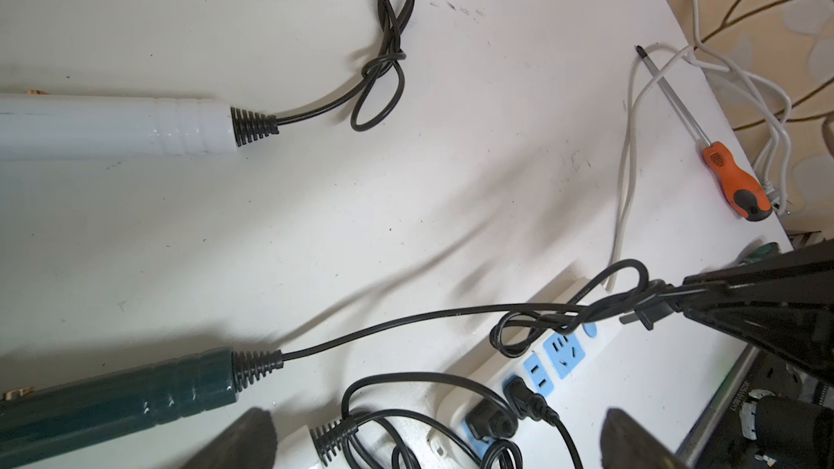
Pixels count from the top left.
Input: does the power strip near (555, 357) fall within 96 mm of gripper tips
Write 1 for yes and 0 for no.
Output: 0
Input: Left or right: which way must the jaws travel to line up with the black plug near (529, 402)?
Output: To grasp the black plug near (529, 402), the jaws have to slide right.
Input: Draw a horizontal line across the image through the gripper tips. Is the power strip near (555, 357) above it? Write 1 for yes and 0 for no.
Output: 1.
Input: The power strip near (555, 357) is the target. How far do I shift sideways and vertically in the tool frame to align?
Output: The in-plane displacement from the gripper axis to the power strip near (555, 357) amounts to 101 mm to the right and 123 mm down.
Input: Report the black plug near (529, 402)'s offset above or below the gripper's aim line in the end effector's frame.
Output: For the arm to point straight at the black plug near (529, 402), its up/down shift in the tool frame is 120 mm down.
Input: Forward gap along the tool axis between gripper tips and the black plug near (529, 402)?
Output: Only counting the approach direction, the black plug near (529, 402) is forward of the fingertip plane by 101 mm.
